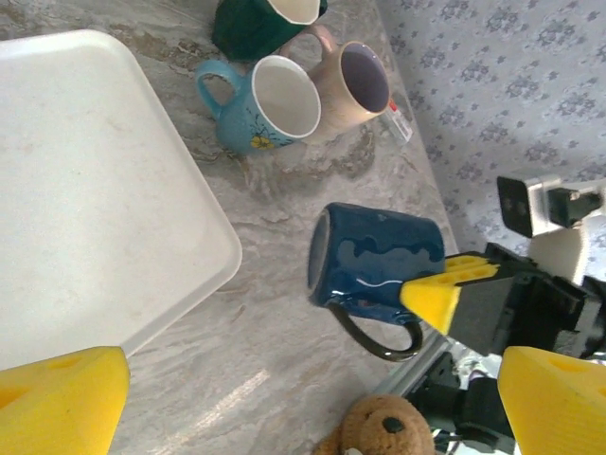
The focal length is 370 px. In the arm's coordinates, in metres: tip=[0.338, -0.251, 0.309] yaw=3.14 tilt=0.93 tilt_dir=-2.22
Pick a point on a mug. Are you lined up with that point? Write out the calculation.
Mug: pixel (374, 256)
Going straight down, the gripper lands at: (98, 335)
Gap right in the picture ~ 0.132 m
Gap up in the picture ~ 0.056 m
Picture right, in the arm's axes = (cos(yaw), sin(yaw)) = (cos(3.14), sin(3.14)) = (-1.000, 0.002)
Picture up, in the arm's axes = (-sin(yaw), cos(yaw)) = (-0.002, -1.000)
Move = gap right * picture right + gap up * picture up = 0.132 * (-1.000, 0.002) + 0.056 * (-0.002, -1.000) = (-0.132, -0.056) m
Goal = tip + move = (0.338, -0.251) + (-0.132, -0.056) = (0.206, -0.307) m
Length of the move = sqrt((-0.132)**2 + (-0.056)**2) = 0.143 m
Lined up (within 0.02 m)? 0.143 >= 0.02, so no
